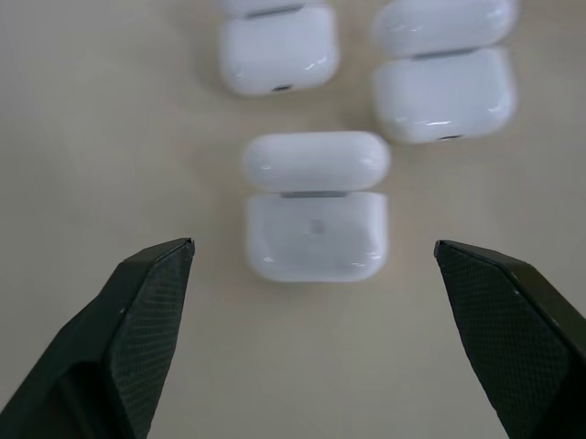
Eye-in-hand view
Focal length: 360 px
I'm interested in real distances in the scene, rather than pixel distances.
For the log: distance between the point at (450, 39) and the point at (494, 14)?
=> approx. 0.016 meters
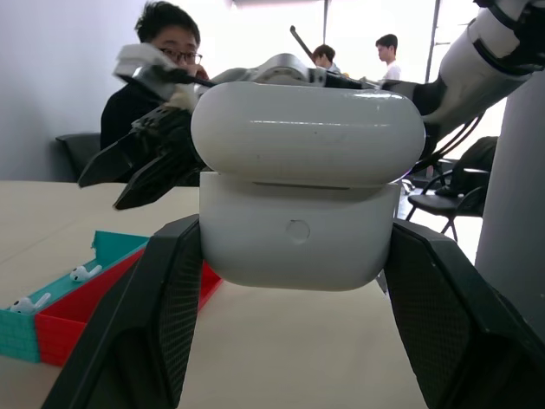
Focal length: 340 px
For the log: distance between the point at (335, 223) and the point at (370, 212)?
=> approx. 0.009 meters
